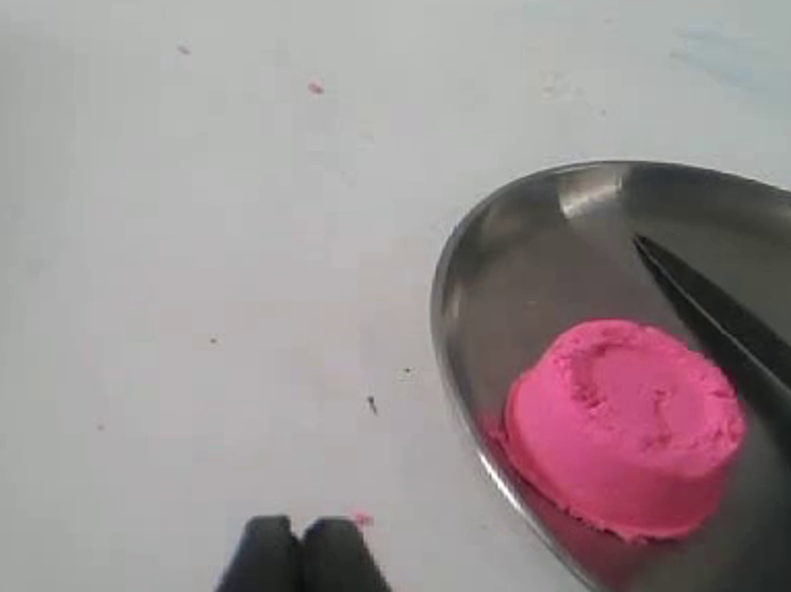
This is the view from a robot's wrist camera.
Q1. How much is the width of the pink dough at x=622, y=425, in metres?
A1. 0.070 metres.

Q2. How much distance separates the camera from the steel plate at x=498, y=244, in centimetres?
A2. 39.7 centimetres.

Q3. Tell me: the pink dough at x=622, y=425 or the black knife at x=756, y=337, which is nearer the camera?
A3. The pink dough.

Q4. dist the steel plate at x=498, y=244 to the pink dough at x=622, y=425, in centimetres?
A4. 11.4 centimetres.

